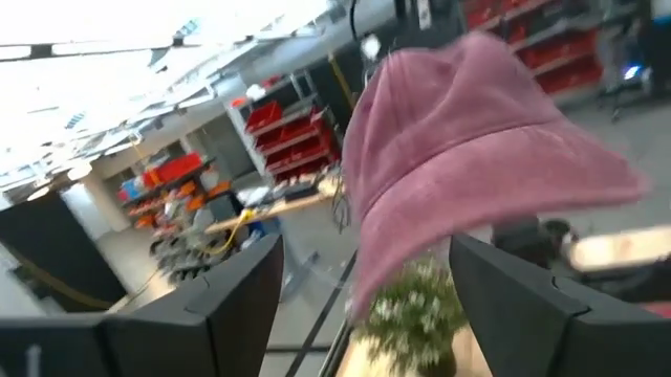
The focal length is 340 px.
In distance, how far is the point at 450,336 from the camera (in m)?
0.45

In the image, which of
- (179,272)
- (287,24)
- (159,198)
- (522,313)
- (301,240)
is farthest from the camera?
(287,24)

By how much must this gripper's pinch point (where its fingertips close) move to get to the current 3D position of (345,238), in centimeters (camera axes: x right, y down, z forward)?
(6.6, 47.6, 348.4)

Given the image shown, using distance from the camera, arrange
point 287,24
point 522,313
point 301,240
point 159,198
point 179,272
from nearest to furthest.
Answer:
point 522,313
point 159,198
point 179,272
point 301,240
point 287,24

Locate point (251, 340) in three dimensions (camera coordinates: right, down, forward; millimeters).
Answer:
(-20, 35, 79)

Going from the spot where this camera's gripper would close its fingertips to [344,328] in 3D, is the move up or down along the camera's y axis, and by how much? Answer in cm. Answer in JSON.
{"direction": "down", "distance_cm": 28.1}

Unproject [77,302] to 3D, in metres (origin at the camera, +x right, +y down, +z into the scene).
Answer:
(-3.197, 1.357, 4.105)

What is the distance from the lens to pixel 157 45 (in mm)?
3437

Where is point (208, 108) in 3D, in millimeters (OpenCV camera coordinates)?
(-2269, -1449, 5894)

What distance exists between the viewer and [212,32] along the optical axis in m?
4.21

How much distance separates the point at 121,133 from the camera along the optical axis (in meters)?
5.22

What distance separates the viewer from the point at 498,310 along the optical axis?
80mm

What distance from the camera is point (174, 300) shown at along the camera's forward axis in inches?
2.55

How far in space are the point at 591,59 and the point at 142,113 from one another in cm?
625.8

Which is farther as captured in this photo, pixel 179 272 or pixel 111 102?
pixel 111 102

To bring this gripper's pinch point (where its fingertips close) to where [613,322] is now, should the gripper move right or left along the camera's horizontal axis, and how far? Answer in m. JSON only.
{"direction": "right", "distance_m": 0.036}

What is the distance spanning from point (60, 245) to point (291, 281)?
3.13 metres

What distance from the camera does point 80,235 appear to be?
14.120 ft

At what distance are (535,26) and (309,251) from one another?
3.89 meters

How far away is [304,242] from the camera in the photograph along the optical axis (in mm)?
3981

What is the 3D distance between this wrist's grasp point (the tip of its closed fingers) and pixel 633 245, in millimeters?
711

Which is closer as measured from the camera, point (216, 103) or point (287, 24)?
point (287, 24)

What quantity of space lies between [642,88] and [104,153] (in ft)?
22.85

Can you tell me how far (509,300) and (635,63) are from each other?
4789 millimetres

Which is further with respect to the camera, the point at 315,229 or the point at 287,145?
the point at 287,145

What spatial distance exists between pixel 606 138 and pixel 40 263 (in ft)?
19.88

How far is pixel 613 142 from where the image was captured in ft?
9.44
